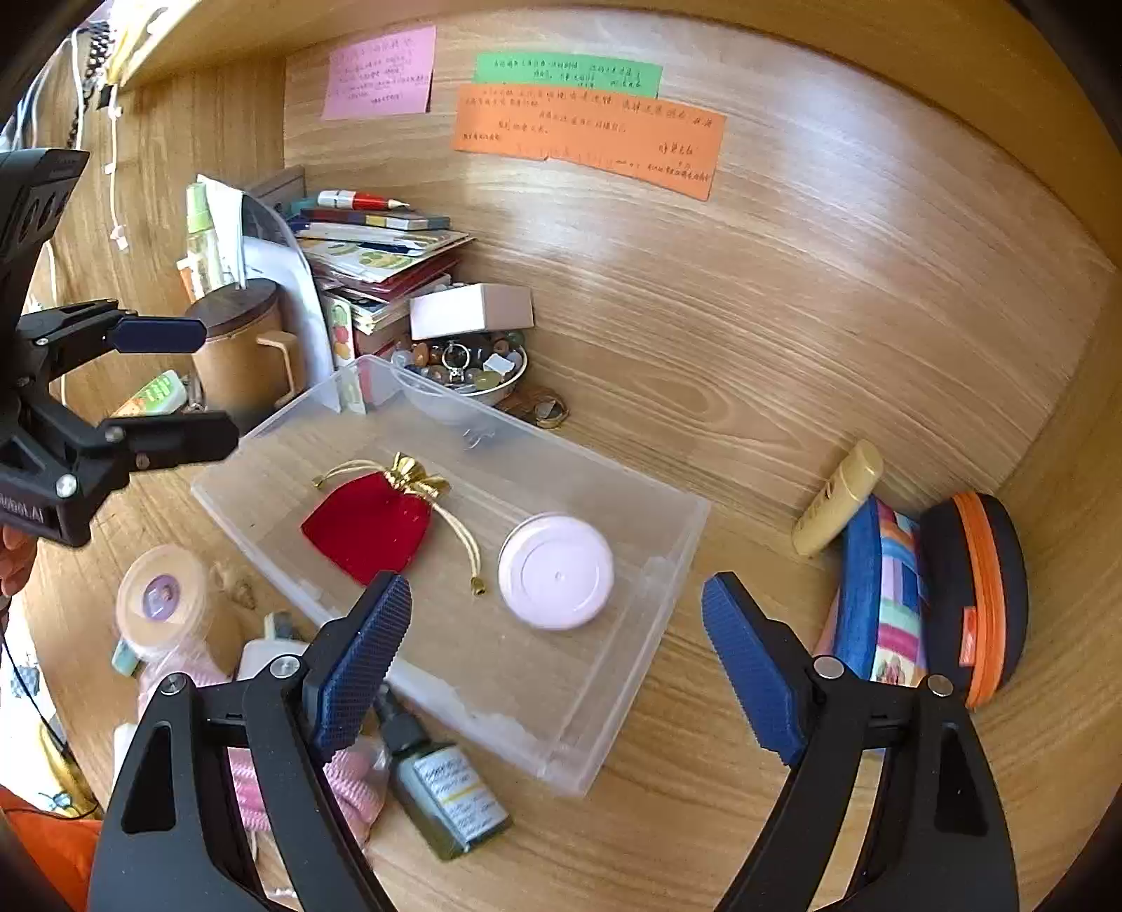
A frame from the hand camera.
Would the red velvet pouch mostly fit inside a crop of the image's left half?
yes
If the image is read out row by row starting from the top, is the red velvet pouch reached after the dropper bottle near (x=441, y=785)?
no
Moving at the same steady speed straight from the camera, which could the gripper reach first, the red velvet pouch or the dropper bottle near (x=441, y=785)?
the dropper bottle
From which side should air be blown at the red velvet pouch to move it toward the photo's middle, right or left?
left
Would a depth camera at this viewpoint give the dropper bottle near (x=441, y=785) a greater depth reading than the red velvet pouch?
no
